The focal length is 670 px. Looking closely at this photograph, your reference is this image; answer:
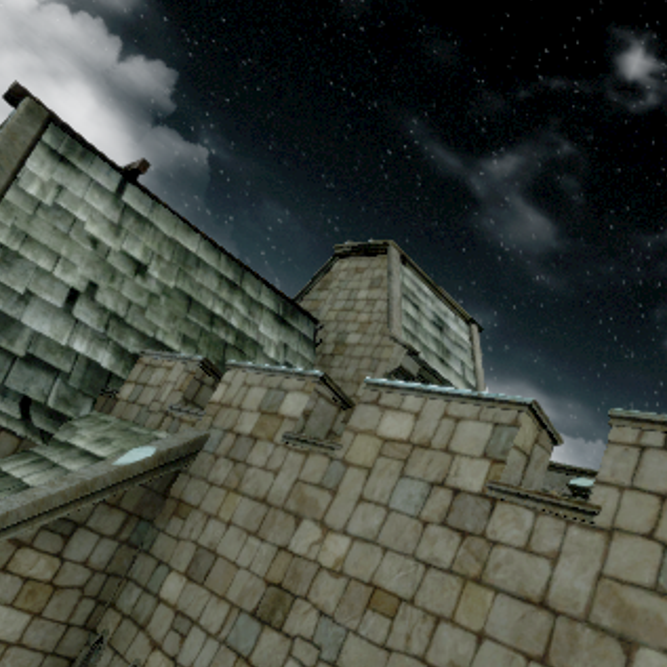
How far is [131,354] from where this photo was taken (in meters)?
14.2

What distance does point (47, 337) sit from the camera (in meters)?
13.0

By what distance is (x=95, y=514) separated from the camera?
908 centimetres

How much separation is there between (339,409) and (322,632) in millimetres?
3050

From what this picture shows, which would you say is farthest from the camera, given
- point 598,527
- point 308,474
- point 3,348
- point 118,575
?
point 3,348

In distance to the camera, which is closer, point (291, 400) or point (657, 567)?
point (657, 567)

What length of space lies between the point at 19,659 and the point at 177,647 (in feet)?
7.19

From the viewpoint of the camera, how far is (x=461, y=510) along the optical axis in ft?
19.5

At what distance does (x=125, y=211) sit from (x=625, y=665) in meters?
14.1

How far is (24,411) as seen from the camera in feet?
39.0

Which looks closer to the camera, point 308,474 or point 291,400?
point 308,474

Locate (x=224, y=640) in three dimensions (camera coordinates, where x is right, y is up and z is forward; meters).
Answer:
(-1.06, -3.18, 7.24)

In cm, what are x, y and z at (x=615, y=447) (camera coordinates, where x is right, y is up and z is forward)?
(231, -94, 518)

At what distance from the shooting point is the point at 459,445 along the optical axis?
251 inches

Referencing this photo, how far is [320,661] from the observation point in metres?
6.19

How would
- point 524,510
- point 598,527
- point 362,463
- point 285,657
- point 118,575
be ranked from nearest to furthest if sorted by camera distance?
point 598,527 → point 524,510 → point 285,657 → point 362,463 → point 118,575

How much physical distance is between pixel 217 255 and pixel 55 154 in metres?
4.17

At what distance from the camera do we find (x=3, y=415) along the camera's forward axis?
11257 millimetres

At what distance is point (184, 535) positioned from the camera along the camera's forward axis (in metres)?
8.82

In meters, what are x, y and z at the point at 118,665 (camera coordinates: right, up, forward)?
(-2.38, -3.85, 8.29)

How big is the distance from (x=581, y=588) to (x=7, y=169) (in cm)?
1305

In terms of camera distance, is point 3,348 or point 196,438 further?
point 3,348

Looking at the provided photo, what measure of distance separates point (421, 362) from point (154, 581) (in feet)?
29.9
